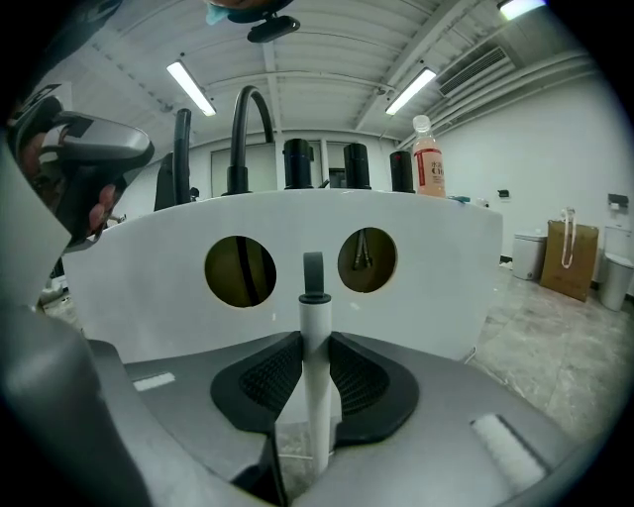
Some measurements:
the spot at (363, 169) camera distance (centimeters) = 20.8
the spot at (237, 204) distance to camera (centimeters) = 17.4
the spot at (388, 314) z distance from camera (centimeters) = 23.9
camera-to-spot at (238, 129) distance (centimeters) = 18.6
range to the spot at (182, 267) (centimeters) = 17.4
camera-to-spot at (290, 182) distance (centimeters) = 19.9
